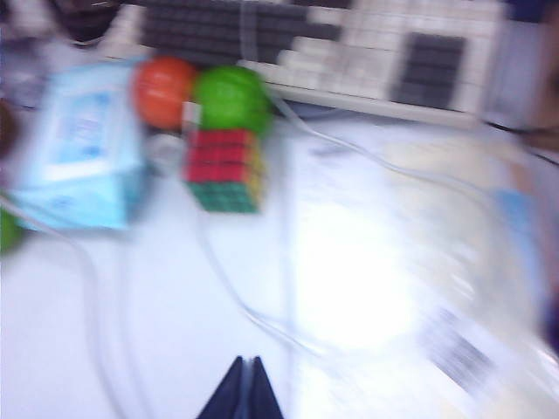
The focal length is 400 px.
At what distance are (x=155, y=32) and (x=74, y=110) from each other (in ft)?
0.449

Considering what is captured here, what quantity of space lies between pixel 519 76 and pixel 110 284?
0.459 m

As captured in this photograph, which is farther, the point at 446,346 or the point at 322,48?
the point at 322,48

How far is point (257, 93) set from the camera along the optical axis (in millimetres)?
384

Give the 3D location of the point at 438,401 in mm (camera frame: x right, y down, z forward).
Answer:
(105, 133, 274)

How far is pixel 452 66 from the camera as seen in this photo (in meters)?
0.372

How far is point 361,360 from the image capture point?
29.6cm

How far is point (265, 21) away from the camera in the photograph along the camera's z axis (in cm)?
44.6

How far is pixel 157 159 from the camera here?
421 millimetres

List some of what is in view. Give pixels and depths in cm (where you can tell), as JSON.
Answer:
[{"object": "Type-C charging cable", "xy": [231, 293]}, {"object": "counter", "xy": [165, 332], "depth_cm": 34.8}]

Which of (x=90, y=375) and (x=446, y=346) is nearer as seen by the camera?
(x=446, y=346)

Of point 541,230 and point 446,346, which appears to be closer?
point 446,346

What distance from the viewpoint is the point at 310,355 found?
30.8cm

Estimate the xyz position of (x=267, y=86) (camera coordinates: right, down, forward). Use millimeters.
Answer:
(-18, -128, 418)

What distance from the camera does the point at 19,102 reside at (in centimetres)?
50.9

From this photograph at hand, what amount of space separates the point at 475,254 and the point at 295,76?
0.801 feet

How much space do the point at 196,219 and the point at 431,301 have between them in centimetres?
22.9

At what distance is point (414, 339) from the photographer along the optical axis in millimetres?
296
